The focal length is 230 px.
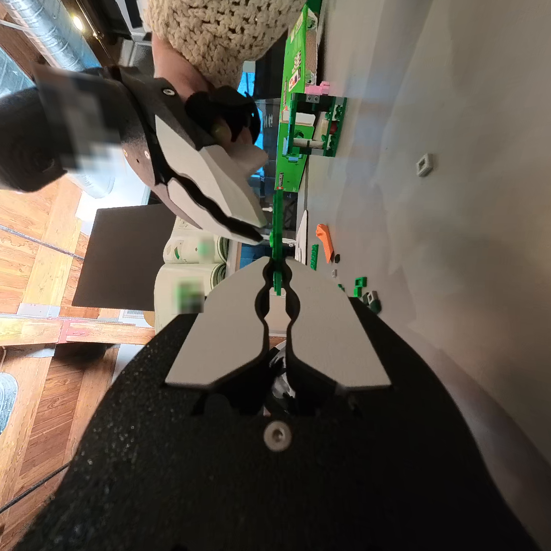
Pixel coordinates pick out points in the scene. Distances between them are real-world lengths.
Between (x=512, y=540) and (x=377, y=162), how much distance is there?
196 millimetres

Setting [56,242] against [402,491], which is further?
[56,242]

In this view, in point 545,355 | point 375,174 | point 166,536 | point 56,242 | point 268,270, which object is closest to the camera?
point 166,536

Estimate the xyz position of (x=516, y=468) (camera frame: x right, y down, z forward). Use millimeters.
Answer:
(71, 57, 68)

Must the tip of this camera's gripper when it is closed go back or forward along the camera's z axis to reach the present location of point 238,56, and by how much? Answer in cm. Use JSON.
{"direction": "forward", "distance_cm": 5.3}

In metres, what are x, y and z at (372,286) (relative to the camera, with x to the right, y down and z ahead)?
(0.071, 0.008, 0.169)

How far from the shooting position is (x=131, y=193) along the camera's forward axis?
287.2 centimetres

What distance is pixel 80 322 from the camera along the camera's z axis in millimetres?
2505

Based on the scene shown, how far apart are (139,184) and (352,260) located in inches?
137.23

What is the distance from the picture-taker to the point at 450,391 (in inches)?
3.71

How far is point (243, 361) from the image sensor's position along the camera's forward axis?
69 mm

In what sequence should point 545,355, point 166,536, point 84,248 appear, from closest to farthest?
1. point 166,536
2. point 545,355
3. point 84,248

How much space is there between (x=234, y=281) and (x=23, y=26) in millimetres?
3325

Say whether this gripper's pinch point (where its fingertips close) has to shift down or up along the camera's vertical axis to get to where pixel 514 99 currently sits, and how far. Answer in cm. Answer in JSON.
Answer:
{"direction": "up", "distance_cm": 5.0}

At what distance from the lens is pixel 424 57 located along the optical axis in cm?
12.9

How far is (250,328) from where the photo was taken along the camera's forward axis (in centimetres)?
8.1

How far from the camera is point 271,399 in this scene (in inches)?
17.56

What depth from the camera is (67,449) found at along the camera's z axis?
10.617 feet

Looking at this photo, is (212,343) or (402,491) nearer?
(402,491)

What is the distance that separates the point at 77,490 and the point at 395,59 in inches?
10.18

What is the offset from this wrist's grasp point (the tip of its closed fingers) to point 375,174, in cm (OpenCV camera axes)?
(7.7, -7.0, 3.7)

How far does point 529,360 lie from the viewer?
0.221 ft

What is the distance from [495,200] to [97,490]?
5.27 inches

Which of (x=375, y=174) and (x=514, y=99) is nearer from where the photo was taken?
(x=514, y=99)

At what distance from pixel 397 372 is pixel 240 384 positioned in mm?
45

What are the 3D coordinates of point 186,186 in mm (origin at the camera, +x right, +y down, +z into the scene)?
(-65, -65, 169)

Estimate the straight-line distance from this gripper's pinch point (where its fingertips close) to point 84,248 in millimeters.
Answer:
4188
